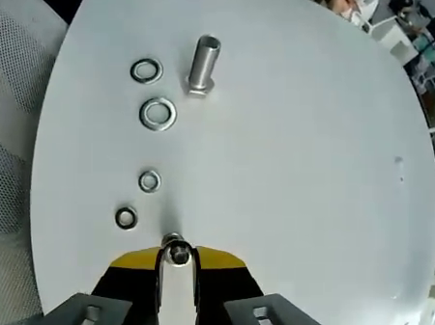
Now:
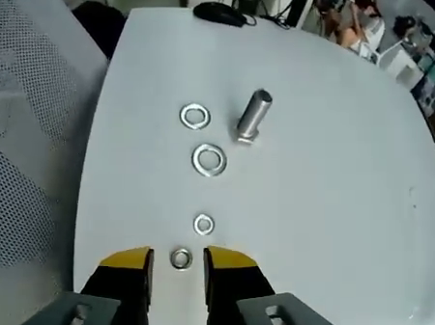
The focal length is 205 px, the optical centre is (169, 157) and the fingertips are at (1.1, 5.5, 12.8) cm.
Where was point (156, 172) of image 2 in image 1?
[104, 129]
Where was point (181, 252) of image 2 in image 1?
[126, 210]
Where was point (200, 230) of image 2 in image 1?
[146, 188]
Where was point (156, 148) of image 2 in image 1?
[105, 105]
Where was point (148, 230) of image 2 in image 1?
[95, 191]
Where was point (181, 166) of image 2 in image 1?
[129, 122]
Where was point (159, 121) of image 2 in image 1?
[111, 77]
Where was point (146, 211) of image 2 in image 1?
[93, 170]
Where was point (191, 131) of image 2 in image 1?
[142, 86]
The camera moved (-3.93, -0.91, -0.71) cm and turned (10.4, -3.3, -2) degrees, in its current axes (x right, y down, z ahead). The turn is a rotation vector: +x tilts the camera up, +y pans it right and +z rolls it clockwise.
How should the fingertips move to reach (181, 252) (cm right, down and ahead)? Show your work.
In image 1: (126, 210)
Lens distortion: small
With the camera's turn undone = (126, 210) rotated by (-10.4, 3.3, 2) degrees = (133, 250)
Parallax in x = 133 - 181 = -48 px
Pixels from centre = 133 - 169 = -36 px
Depth = (focal length × move right - pixels from centre × move ahead) / parallax = (205 × (-3.93) - (-36) × (-0.71)) / (-48) = (-805.65 - 25.56) / (-48) = -831.21 / (-48) = 17.3 cm
Right of the camera ≈ 1.2 cm
Down from the camera ≈ 8.7 cm
Offset = (right, down, depth) - fingertips = (1.2, 8.7, 17.3) - (1.1, 5.5, 12.8) = (0.1, 3.2, 4.5) cm
Between the fingers? no
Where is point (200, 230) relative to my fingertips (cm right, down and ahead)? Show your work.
In image 1: (146, 188)
Lens distortion: small
With the camera's turn undone = (146, 188) rotated by (-10.4, 3.3, 2) degrees = (155, 227)
Parallax in x = 155 - 200 = -45 px
Pixels from centre = 155 - 169 = -14 px
Depth = (focal length × move right - pixels from centre × move ahead) / parallax = (205 × (-3.93) - (-14) × (-0.71)) / (-45) = (-805.65 - 9.94) / (-45) = -815.59 / (-45) = 18.1 cm
Right of the camera ≈ 2.9 cm
Down from the camera ≈ 6.9 cm
Offset = (right, down, depth) - fingertips = (2.9, 6.9, 18.1) - (1.1, 5.5, 12.8) = (1.8, 1.4, 5.3) cm
Between the fingers? no
